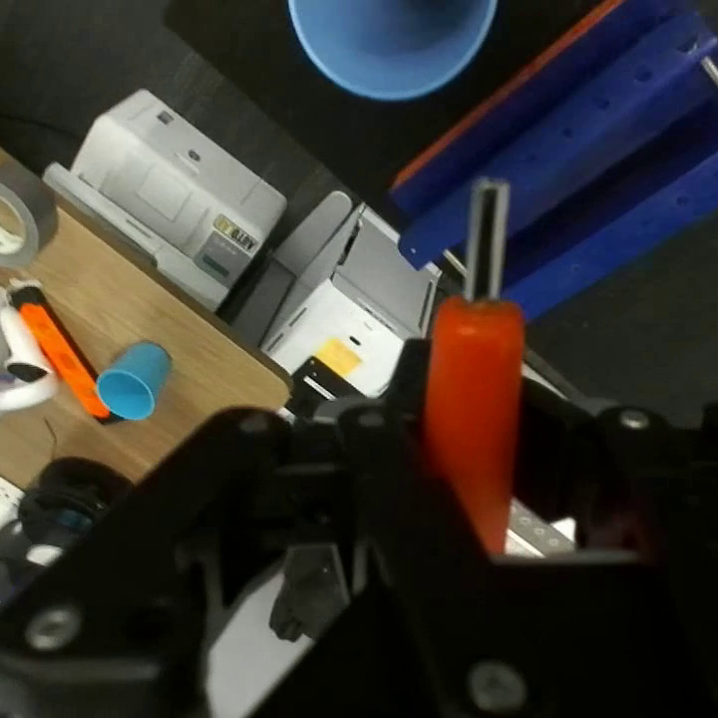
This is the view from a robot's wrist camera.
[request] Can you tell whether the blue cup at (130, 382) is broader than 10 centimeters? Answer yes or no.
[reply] no
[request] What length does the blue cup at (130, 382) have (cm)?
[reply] 11.0
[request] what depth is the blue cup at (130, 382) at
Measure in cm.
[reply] 99.2
